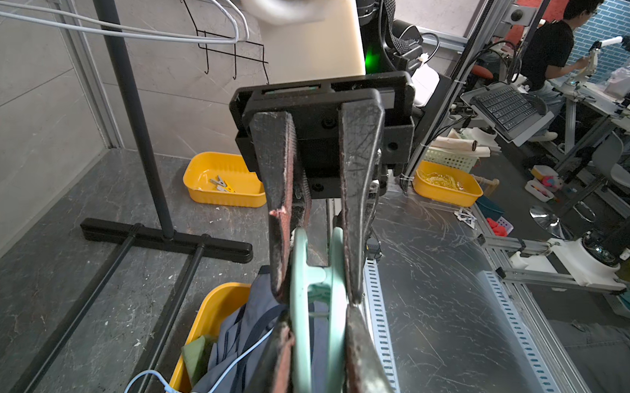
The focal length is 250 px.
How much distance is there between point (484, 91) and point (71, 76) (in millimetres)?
1164

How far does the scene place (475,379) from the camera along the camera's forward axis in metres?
0.550

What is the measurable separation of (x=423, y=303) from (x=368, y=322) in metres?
0.164

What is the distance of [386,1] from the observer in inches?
7.62

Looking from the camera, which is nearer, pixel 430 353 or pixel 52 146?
pixel 430 353

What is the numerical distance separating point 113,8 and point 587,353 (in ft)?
3.905

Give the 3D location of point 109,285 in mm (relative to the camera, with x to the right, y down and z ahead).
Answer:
(-429, 173, 541)

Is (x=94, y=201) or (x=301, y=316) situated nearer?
(x=301, y=316)

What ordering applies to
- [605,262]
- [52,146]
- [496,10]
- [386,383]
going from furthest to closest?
[605,262], [52,146], [496,10], [386,383]

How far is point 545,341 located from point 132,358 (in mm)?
926

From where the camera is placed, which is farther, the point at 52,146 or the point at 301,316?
the point at 52,146

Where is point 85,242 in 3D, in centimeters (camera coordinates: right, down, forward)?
(-52.9, 9.9, 59.4)

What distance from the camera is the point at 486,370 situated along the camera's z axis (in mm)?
565

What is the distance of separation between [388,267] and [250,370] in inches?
17.73

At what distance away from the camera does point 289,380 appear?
80 millimetres

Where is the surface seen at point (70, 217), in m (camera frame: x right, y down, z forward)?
(-0.601, 0.047, 0.629)

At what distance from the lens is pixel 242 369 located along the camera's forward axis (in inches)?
14.44

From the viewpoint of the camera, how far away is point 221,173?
2.705 ft

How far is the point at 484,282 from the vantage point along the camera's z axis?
2.381 feet

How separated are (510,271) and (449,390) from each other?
0.414 m

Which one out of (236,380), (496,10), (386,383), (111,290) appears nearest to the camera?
(386,383)

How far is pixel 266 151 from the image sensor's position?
0.116 m

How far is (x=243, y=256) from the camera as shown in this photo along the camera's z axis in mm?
627
